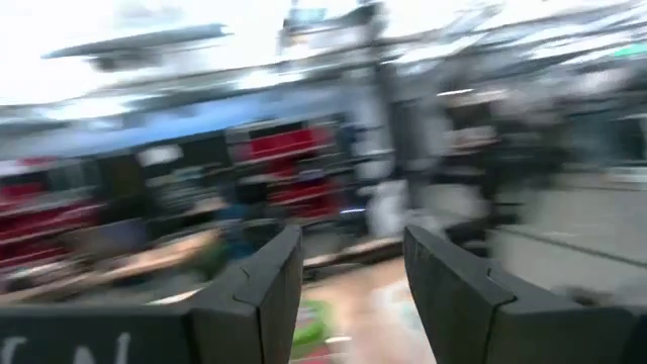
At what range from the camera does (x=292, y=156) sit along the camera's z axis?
442.5cm

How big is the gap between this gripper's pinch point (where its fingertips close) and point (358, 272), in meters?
0.695

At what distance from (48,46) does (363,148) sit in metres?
3.853

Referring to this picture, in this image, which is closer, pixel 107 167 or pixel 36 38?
pixel 36 38

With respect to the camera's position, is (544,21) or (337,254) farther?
(544,21)

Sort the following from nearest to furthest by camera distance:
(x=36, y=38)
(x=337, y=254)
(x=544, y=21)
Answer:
(x=337, y=254) < (x=36, y=38) < (x=544, y=21)

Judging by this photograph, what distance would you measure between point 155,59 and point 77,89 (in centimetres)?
100.2

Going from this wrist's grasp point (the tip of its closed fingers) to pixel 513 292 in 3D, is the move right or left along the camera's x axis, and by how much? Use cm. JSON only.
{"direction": "right", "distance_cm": 2.6}

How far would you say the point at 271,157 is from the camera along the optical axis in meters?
4.427

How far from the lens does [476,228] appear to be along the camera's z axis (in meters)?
0.866

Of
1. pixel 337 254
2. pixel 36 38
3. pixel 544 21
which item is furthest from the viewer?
pixel 544 21

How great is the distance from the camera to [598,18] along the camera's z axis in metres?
3.938

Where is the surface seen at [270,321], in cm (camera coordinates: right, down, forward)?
(-1.1, 2.8, 6.7)

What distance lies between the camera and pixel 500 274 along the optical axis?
0.070 metres

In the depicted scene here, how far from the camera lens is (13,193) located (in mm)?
3994

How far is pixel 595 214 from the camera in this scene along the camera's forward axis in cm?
311.9

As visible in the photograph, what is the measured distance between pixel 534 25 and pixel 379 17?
1921 millimetres

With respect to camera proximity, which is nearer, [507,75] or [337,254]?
[337,254]

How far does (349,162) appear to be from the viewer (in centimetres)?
435.6

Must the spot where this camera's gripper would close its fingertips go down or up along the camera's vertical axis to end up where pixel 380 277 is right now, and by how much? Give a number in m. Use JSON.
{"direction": "down", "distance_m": 0.185}

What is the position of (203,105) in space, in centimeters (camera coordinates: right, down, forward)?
(-164.2, -106.5, 437.5)

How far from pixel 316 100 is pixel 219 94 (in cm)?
129.9

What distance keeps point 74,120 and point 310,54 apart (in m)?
3.105

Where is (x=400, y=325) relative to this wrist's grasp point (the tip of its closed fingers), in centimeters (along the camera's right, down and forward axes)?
(9.9, 18.5, 36.6)

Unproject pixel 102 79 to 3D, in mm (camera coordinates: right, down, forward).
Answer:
(-2787, -1317, 4037)

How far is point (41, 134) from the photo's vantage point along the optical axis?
4.011 m

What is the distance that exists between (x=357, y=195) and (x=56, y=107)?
153.95 inches
